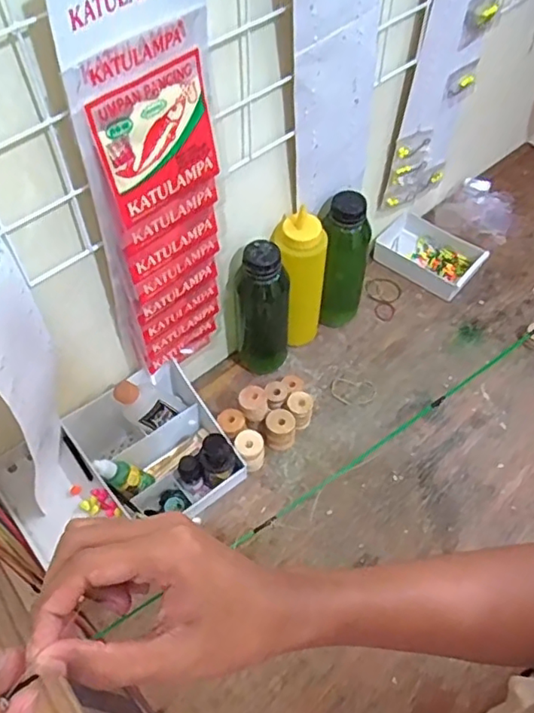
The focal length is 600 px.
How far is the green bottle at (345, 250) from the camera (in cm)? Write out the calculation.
Endpoints: (348, 189), (344, 325)
Physical size ≈ 17.0 cm
Size in pixels = √((348 − 344)² + (325 − 189)²) = 136 px
Depth = focal length × physical size ÷ size in pixels = 600 × 17.0 ÷ 136 = 75.0 cm
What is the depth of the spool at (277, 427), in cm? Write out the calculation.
Endpoints: (279, 408), (279, 451)
Physical size ≈ 5.0 cm
Size in pixels = 451 − 408 = 43 px
Depth = focal length × physical size ÷ size in pixels = 600 × 5.0 ÷ 43 = 69.8 cm
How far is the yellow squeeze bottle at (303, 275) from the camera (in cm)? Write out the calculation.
Endpoints: (293, 213), (313, 339)
Physical size ≈ 15.7 cm
Size in pixels = √((313 − 293)² + (339 − 213)²) = 128 px
Depth = focal length × physical size ÷ size in pixels = 600 × 15.7 ÷ 128 = 73.6 cm
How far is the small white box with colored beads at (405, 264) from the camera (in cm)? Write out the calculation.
Endpoints: (383, 229), (471, 278)
Physical size ≈ 14.6 cm
Size in pixels = √((471 − 383)² + (278 − 229)²) = 101 px
Depth = focal length × physical size ÷ size in pixels = 600 × 14.6 ÷ 101 = 86.7 cm
